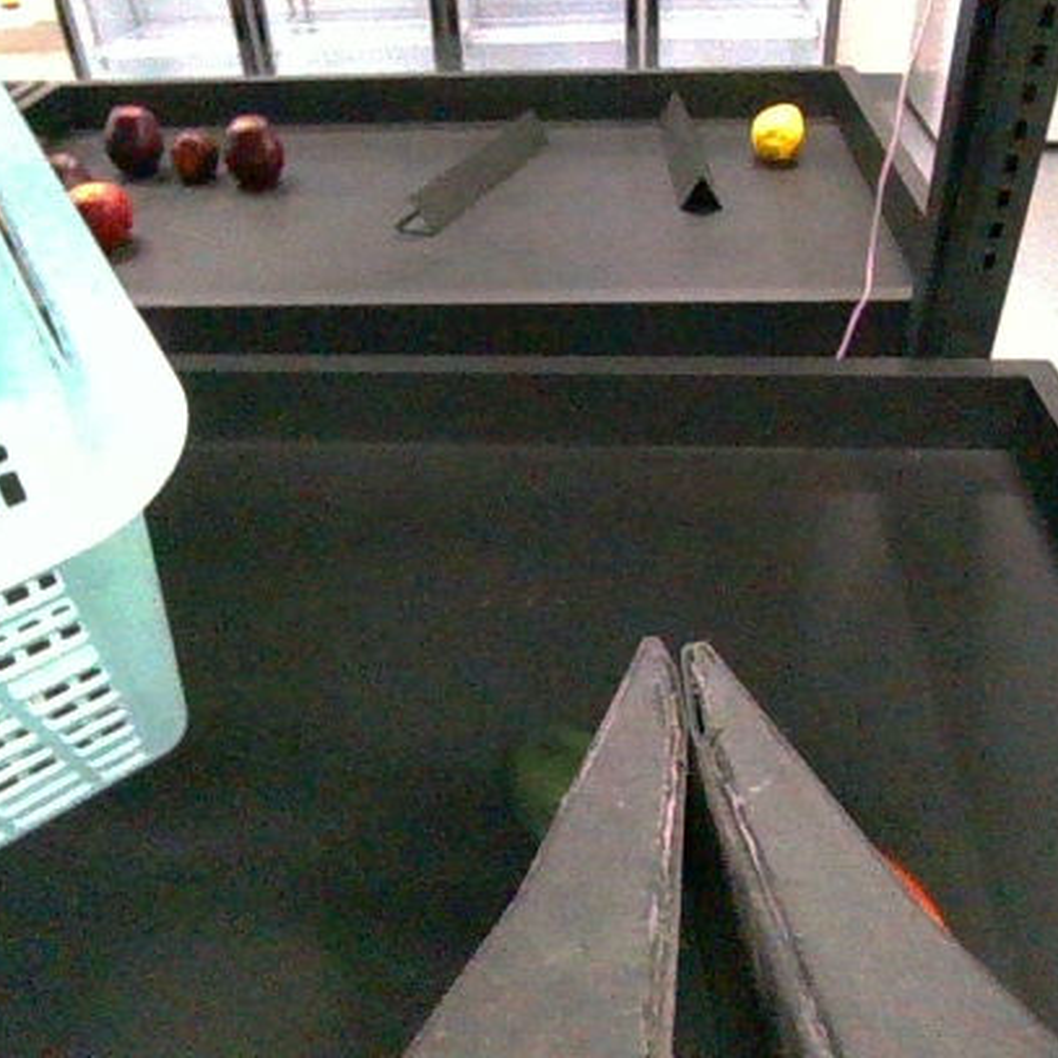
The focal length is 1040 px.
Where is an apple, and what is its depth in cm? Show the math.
Location: (253, 141)
Opposite edges: (256, 115), (256, 191)
Apparent span = 191 - 115 = 76 px
Physical span: about 9.2 cm
Depth = focal length * physical span / apparent span = 1040 * 9.2 / 76 = 125.9 cm
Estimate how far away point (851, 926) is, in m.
0.064
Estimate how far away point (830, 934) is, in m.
0.064
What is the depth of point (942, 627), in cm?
66.5
